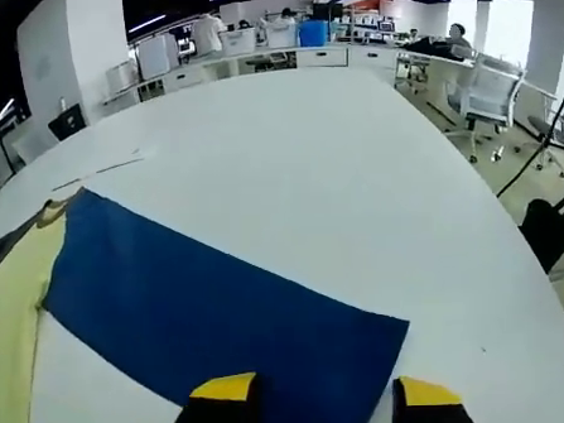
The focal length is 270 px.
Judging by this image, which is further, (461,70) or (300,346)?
(461,70)

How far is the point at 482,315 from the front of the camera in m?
0.125

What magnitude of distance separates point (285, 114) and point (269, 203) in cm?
25.6

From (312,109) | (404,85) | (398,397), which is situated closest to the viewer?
(398,397)

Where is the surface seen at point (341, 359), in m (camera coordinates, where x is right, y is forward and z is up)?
(0.030, 0.122, -0.078)

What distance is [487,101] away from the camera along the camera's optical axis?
4.818 feet

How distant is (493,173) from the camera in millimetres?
1605

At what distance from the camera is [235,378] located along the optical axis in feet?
0.305

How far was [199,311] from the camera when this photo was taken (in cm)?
16.0

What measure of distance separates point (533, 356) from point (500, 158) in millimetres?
2543

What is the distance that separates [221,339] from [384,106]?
46.4 cm

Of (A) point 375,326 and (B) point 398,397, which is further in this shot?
(A) point 375,326

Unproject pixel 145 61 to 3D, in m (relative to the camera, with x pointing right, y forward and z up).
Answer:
(-1.213, 1.818, 1.334)

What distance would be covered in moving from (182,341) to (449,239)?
0.687 feet

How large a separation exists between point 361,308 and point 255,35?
2.284 metres

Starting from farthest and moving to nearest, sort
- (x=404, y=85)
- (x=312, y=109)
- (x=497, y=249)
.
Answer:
(x=404, y=85) → (x=312, y=109) → (x=497, y=249)

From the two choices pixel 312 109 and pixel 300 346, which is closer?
pixel 300 346

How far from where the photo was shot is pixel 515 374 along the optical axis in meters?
0.087

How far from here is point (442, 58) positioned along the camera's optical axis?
1656 mm

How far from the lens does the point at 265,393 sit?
11.4 cm

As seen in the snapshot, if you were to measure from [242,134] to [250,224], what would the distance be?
0.212 metres

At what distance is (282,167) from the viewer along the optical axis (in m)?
0.291

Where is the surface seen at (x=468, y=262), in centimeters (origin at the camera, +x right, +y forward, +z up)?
(13.8, 15.9, -3.3)
